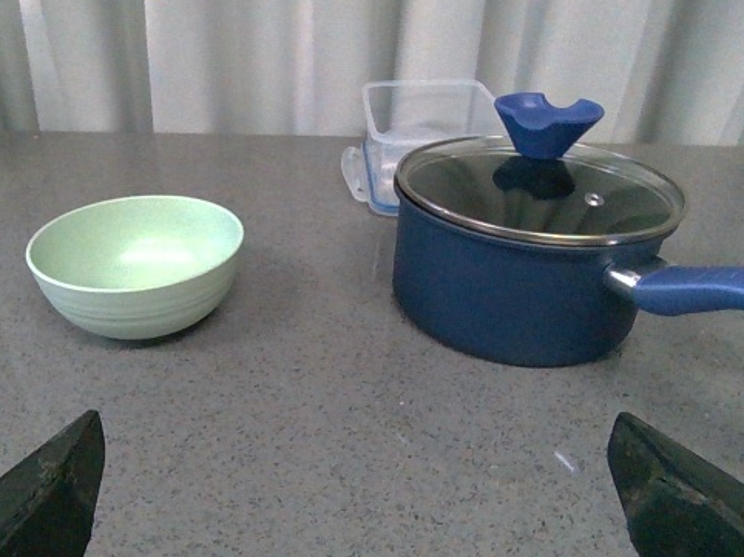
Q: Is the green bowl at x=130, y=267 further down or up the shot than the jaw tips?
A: up
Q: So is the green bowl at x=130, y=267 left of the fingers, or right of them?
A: left
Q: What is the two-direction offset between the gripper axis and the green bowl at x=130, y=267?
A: left by 128 mm, then down by 141 mm
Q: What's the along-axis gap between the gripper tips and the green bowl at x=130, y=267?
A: roughly 320 mm
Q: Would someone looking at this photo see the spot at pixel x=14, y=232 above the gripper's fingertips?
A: yes
